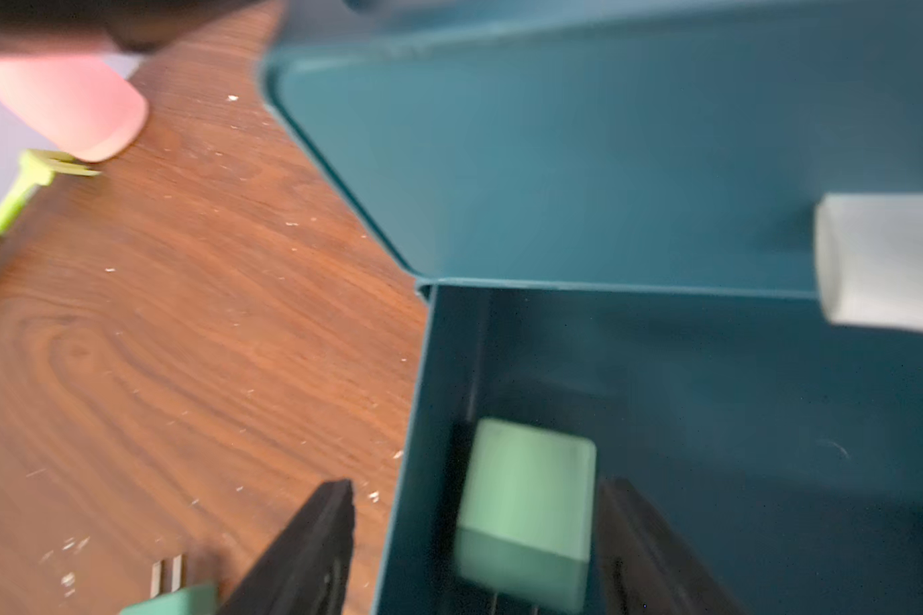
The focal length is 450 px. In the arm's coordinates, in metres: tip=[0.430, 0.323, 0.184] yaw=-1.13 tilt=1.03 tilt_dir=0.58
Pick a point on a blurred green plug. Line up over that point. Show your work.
Blurred green plug: at (524, 510)
Where the gripper would land: (491, 519)
Gap right in the image ≈ 0.011 m
Gap up in the image ≈ 0.002 m
Image right, in the arm's axes = (cos(yaw), sin(yaw)) = (cos(-1.13), sin(-1.13)) = (0.427, -0.904)
Image up, in the arm's axes = (-sin(yaw), cos(yaw)) = (0.904, 0.427)
Move = gap right × image right + gap up × image up = 0.011 × (0.427, -0.904) + 0.002 × (0.904, 0.427) = (0.007, -0.009) m
Goal = tip + move = (0.430, 0.323) + (0.007, -0.009) = (0.437, 0.314) m
Length of the move = √(0.007² + (-0.009)²) = 0.011 m
Already lined up (within 0.02 m)? 0.011 < 0.02, so yes
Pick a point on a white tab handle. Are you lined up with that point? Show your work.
White tab handle: at (890, 263)
Where the gripper would land: (491, 519)
Gap right in the image ≈ 0.073 m
Gap up in the image ≈ 0.026 m
Image right, in the arm's axes = (cos(yaw), sin(yaw)) = (cos(-1.13), sin(-1.13)) = (0.427, -0.904)
Image up, in the arm's axes = (-sin(yaw), cos(yaw)) = (0.904, 0.427)
Move = gap right × image right + gap up × image up = 0.073 × (0.427, -0.904) + 0.026 × (0.904, 0.427) = (0.055, -0.055) m
Goal = tip + move = (0.430, 0.323) + (0.055, -0.055) = (0.485, 0.268) m
Length of the move = √(0.055² + (-0.055)²) = 0.078 m
Lined up (within 0.02 m)? 0.078 ≥ 0.02, so no
